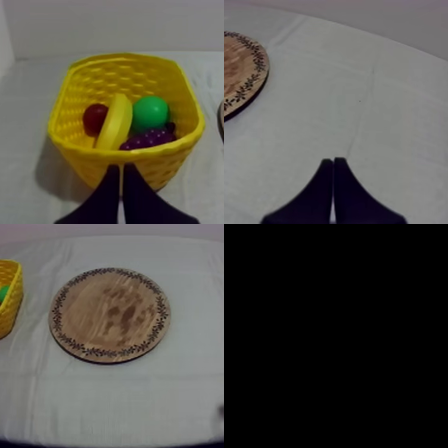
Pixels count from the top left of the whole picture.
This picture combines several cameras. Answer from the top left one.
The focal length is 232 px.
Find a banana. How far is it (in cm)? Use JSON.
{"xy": [115, 123], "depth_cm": 32.0}
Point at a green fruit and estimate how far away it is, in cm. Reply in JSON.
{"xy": [149, 113], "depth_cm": 34.2}
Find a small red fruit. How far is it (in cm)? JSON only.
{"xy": [94, 117], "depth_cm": 36.9}
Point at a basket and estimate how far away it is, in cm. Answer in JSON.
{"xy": [94, 160], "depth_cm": 23.2}
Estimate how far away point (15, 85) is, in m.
0.57
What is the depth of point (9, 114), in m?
0.47
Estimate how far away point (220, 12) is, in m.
0.59
